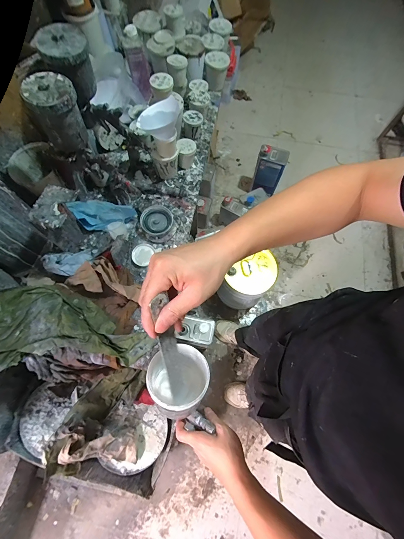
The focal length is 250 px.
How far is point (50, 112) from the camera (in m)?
0.504
